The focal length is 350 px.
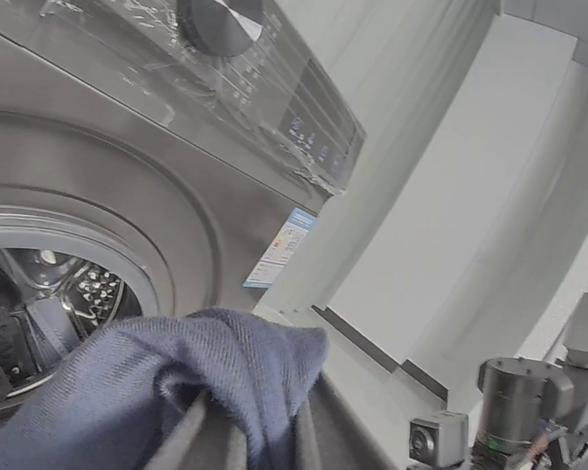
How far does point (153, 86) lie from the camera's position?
7.38 inches

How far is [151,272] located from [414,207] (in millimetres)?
2480

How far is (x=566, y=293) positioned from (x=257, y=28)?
206.2 centimetres

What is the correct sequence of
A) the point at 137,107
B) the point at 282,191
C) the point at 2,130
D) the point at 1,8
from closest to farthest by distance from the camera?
the point at 1,8 → the point at 2,130 → the point at 137,107 → the point at 282,191

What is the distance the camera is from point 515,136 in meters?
2.334

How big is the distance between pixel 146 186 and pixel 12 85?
0.122 m

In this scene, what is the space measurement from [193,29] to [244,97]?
0.075m

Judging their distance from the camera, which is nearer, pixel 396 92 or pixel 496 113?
pixel 396 92

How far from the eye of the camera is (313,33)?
1.021m

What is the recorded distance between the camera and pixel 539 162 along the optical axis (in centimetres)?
233.9

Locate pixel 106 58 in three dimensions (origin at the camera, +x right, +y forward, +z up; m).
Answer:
(-0.101, 0.156, 0.092)

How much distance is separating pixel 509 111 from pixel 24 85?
2974 millimetres

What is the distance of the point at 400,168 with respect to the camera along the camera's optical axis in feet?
7.783

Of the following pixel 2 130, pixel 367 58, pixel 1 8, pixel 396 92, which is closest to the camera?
pixel 1 8

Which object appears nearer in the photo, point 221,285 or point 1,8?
point 1,8

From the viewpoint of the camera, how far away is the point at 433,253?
2488mm

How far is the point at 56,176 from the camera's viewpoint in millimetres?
187

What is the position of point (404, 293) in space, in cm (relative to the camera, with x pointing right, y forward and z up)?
(79.9, 253.9, -43.4)

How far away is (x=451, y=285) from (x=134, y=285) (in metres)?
2.517

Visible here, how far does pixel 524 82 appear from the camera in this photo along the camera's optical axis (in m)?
2.321

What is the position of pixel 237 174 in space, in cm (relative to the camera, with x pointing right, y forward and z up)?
(-4.8, 29.4, 5.1)

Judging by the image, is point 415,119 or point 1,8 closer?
point 1,8

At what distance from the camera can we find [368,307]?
8.592 ft
